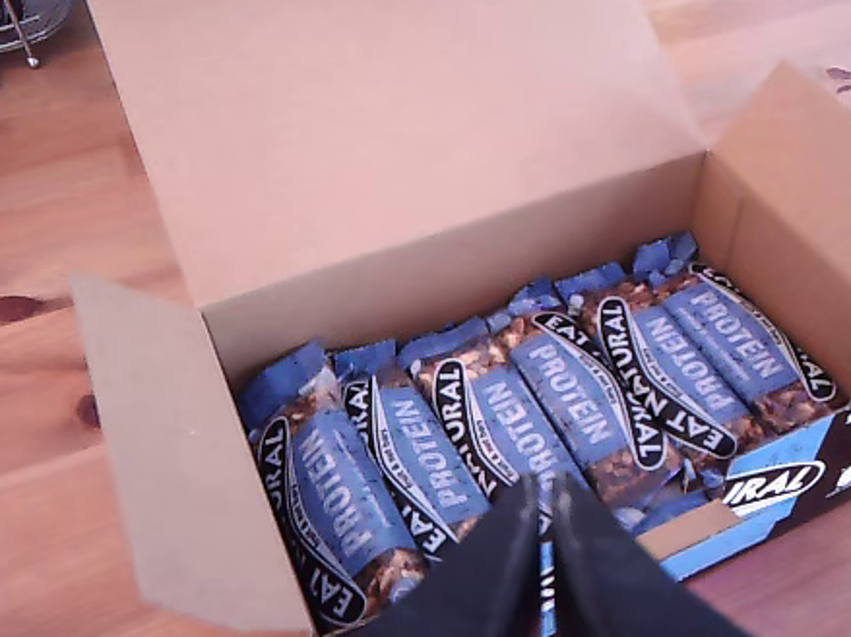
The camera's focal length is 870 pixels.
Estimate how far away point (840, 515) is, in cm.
37.3
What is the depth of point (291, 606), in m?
0.253
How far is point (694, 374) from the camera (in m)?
0.368
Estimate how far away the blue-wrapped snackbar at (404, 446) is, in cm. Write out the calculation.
Real size ≈ 2.9 cm
Edge pixels: (376, 462), (441, 427)
Apparent size = √((441 - 376)² + (462 - 427)²) = 74 px
Distance = focal length × real size / apparent size = 870 × 2.9 / 74 = 34.1 cm
